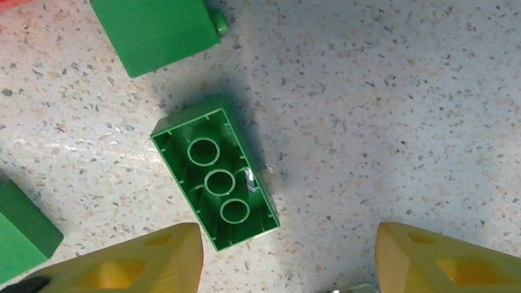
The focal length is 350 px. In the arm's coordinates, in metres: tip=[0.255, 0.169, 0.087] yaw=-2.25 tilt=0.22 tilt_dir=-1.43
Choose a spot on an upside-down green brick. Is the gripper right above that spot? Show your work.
Upside-down green brick: at (214, 173)
Where the gripper would land: (263, 137)
Gap right in the image ≈ -0.022 m
Gap up in the image ≈ -0.006 m
Image right, in the arm's axes = (cos(yaw), sin(yaw)) = (cos(-2.25), sin(-2.25)) = (-0.628, -0.778)
Image up, in the arm's axes = (-sin(yaw), cos(yaw)) = (0.778, -0.628)
Move = gap right · image right + gap up · image up = -0.022 · (-0.628, -0.778) + (-0.006) · (0.778, -0.628) = (0.009, 0.021) m
New position = tip + move = (0.255, 0.169) + (0.009, 0.021) = (0.264, 0.190) m
Length of the move = √(0.009² + 0.021²) = 0.023 m
Lined up (within 0.02 m)? 0.023 ≥ 0.02, so no
